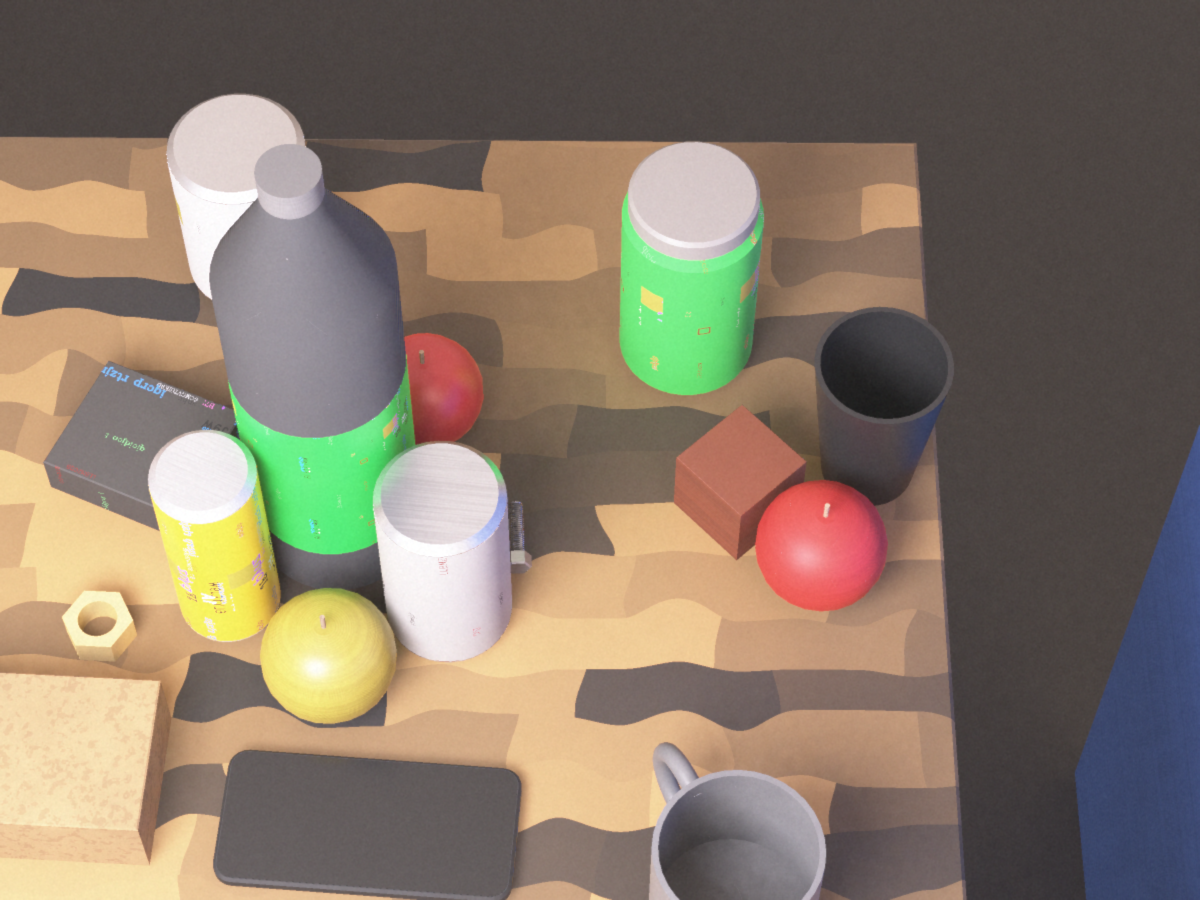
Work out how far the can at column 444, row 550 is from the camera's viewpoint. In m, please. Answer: 1.36 metres, roughly.
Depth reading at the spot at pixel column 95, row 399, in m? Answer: Estimated at 1.51 metres.
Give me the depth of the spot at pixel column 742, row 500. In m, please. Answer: Somewhere near 1.46 metres.
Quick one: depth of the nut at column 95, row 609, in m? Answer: Maybe 1.47 metres.
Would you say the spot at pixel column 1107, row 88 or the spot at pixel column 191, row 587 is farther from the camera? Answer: It's the spot at pixel column 1107, row 88.
